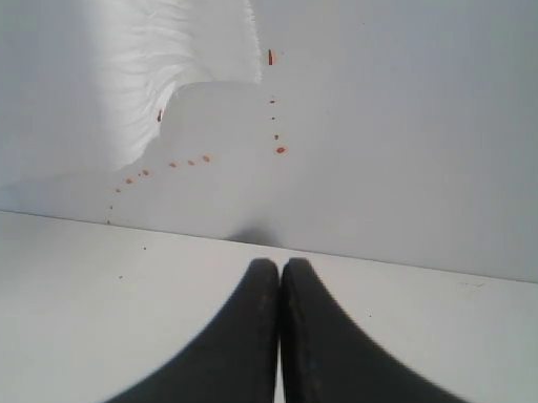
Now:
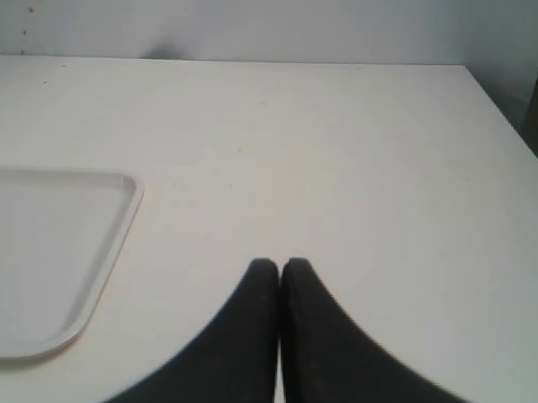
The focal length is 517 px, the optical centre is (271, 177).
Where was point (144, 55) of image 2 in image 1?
[227, 237]
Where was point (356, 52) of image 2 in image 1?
[476, 265]
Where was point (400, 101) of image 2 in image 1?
[529, 368]
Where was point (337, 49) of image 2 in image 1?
[452, 259]
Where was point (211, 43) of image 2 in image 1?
[302, 236]
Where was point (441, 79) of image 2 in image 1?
out of view
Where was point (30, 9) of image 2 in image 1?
[117, 190]
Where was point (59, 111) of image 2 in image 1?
[124, 336]
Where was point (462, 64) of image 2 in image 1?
out of view
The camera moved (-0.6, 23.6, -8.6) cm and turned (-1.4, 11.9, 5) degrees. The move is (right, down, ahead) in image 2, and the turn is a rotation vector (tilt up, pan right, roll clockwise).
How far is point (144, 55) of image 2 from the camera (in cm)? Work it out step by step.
Match in image 1: (227, 237)
Lens distortion: small
Without the rotation = (227, 237) rotated by (1.4, -11.9, -5) degrees = (121, 235)
Parallax in y = 235 − 55 = 180 px
Pixels from centre = 235 − 177 = 58 px
Depth = (focal length × move down − pixels from centre × move ahead) / parallax = (517 × 23.6 − 58 × (-8.6)) / 180 = (12201.2 − (-498.8)) / 180 = 12700 / 180 = 70.6 cm
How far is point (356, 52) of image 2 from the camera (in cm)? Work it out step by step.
Match in image 1: (476, 265)
Lens distortion: small
Without the rotation = (476, 265) rotated by (1.4, -11.9, -5) degrees = (365, 235)
Parallax in y = 235 − 52 = 183 px
Pixels from centre = 235 − 177 = 58 px
Depth = (focal length × move down − pixels from centre × move ahead) / parallax = (517 × 23.6 − 58 × (-8.6)) / 183 = (12201.2 − (-498.8)) / 183 = 12700 / 183 = 69.4 cm
